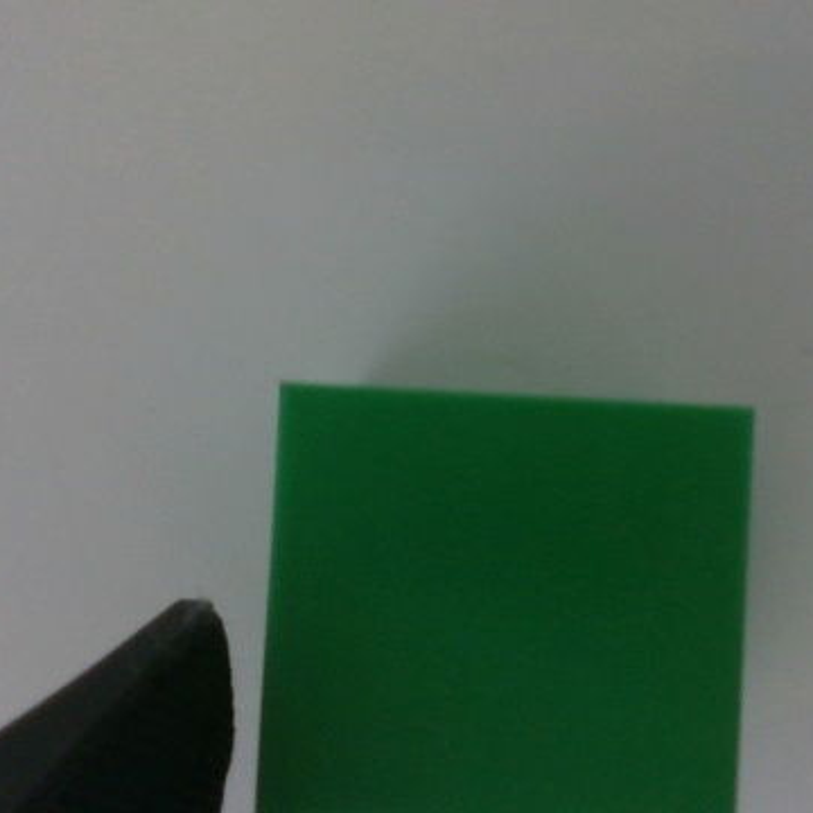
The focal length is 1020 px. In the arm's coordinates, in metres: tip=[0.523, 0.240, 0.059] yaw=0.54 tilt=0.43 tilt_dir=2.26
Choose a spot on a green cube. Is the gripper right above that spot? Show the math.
Green cube: pixel (509, 556)
Where the gripper would land: (538, 676)
Offset right in the picture ≈ -0.003 m
Offset up in the picture ≈ 0.015 m
Picture right, in the arm's axes = (cos(yaw), sin(yaw)) = (cos(0.54), sin(0.54)) = (0.858, 0.514)
Picture up, in the arm's axes = (-sin(yaw), cos(yaw)) = (-0.514, 0.858)
Move = offset right * picture right + offset up * picture up = -0.003 * (0.858, 0.514) + 0.015 * (-0.514, 0.858) = (-0.010, 0.011) m
Target = tip + move = (0.523, 0.240) + (-0.010, 0.011) = (0.513, 0.251) m
Length of the move = sqrt((-0.010)^2 + 0.011^2) = 0.015 m
Lined up (within 0.02 m)? 0.015 < 0.02, so yes
